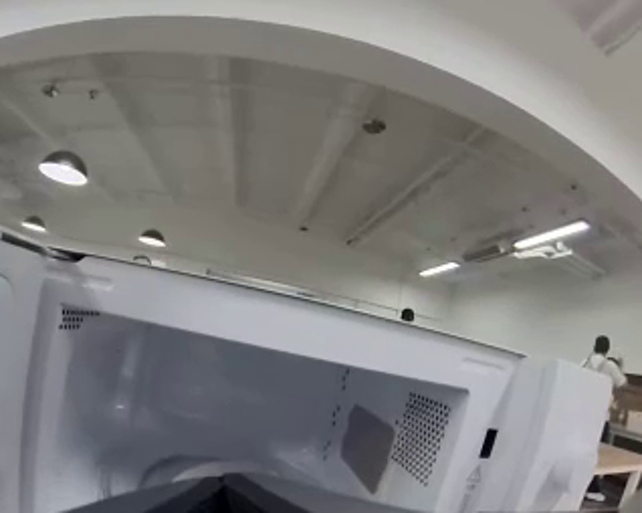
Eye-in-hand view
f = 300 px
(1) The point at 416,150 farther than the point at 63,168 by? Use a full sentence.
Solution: The front-to-back separation from the point at 63,168 back to the point at 416,150 is 0.94m.
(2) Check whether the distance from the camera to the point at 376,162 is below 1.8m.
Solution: No.
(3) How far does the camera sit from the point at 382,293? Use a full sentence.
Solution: The range from the camera to the point at 382,293 is 4.80m.
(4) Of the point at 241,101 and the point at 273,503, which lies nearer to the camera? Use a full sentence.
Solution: Between the point at 241,101 and the point at 273,503, the one more in the foreground is the point at 273,503.
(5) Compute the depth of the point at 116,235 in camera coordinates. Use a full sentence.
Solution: The point at 116,235 has a depth from the camera of 3.51m.
